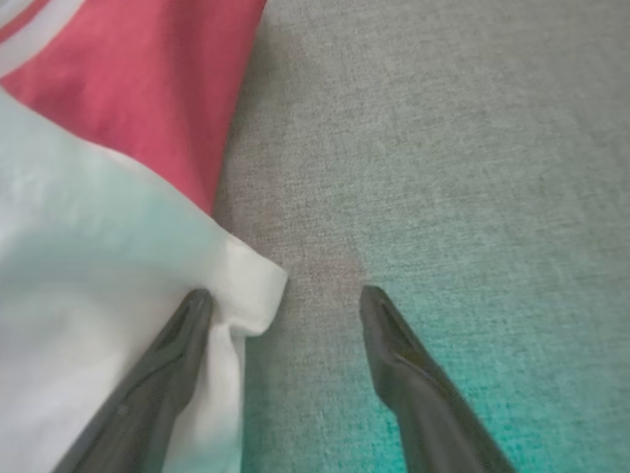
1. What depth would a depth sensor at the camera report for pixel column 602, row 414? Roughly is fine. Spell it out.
nine centimetres
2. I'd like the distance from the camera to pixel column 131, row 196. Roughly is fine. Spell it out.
nine centimetres
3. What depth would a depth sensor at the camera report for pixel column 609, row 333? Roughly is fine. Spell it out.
ten centimetres
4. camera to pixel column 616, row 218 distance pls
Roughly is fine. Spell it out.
eleven centimetres
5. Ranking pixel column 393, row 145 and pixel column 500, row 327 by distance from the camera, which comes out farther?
pixel column 393, row 145
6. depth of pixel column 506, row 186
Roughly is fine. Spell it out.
twelve centimetres
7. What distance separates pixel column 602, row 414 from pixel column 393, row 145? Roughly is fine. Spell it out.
nine centimetres
